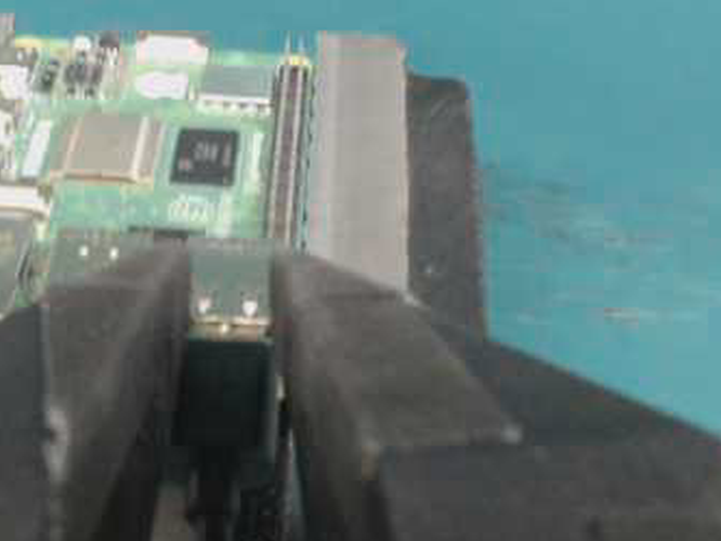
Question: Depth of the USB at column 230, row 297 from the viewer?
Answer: approximately 185mm

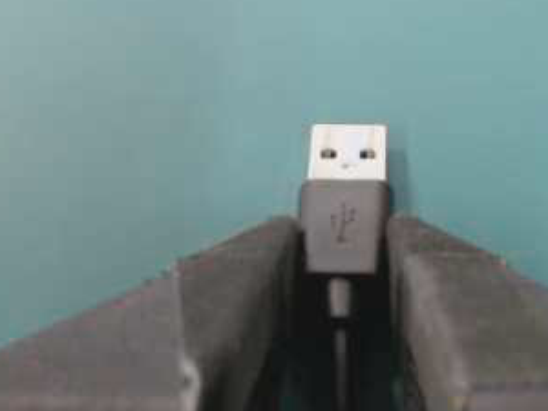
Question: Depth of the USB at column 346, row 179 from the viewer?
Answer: approximately 172mm

